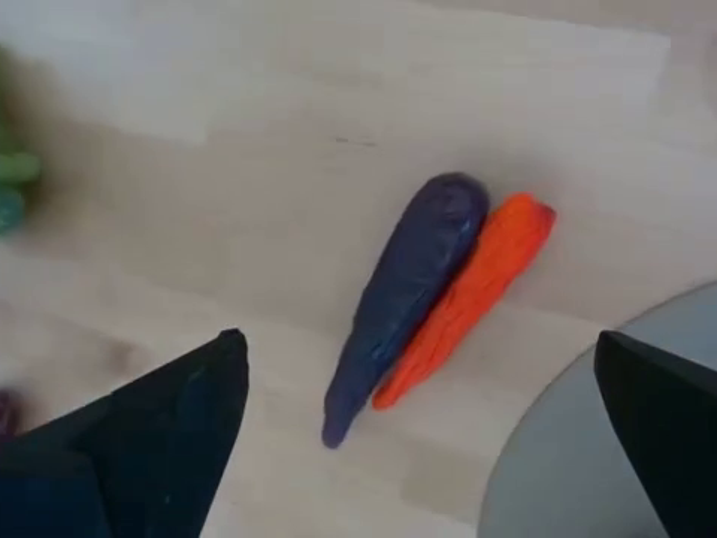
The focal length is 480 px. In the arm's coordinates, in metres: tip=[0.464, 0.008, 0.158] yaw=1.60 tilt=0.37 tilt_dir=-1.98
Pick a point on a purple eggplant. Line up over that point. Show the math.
Purple eggplant: at (432, 239)
Where the gripper would land: (493, 255)
Gap right in the image ≈ -0.028 m
Gap up in the image ≈ 0.007 m
Image right, in the arm's axes = (cos(yaw), sin(yaw)) = (cos(1.60), sin(1.60)) = (-0.029, 1.000)
Image up, in the arm's axes = (-sin(yaw), cos(yaw)) = (-1.000, -0.029)
Move = gap right · image right + gap up · image up = -0.028 · (-0.029, 1.000) + 0.007 · (-1.000, -0.029) = (-0.006, -0.028) m
Target = tip + move = (0.464, 0.008) + (-0.006, -0.028) = (0.458, -0.020) m
Distance to move = √((-0.006)² + (-0.028)²) = 0.029 m
Lined up to begin with (within 0.02 m)? 0.029 ≥ 0.02, so no
